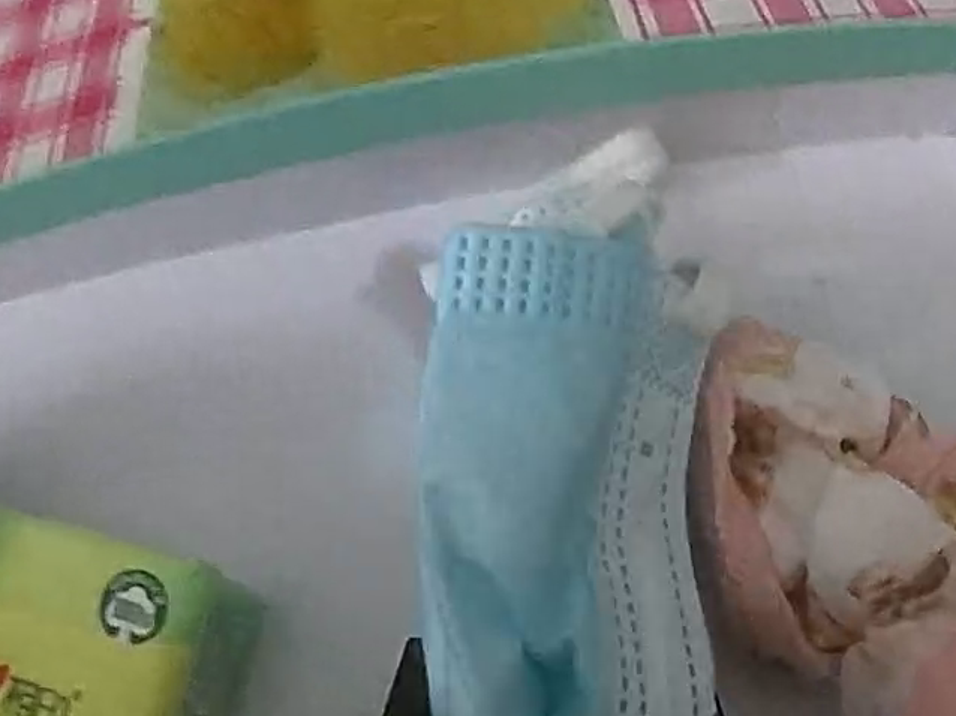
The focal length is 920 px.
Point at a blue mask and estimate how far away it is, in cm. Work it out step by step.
Location: (570, 662)
Opposite edges: (422, 572), (692, 565)
Size in pixels = sqrt((692 - 422)^2 + (572 - 565)^2) = 270 px
Physical size: about 3.2 cm
Distance = focal length * physical size / size in pixels = 920 * 3.2 / 270 = 10.9 cm
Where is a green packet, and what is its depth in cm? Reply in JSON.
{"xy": [87, 662], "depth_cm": 11.5}
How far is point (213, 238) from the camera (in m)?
0.169
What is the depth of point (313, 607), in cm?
14.2
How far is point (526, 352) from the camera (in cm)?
11.1
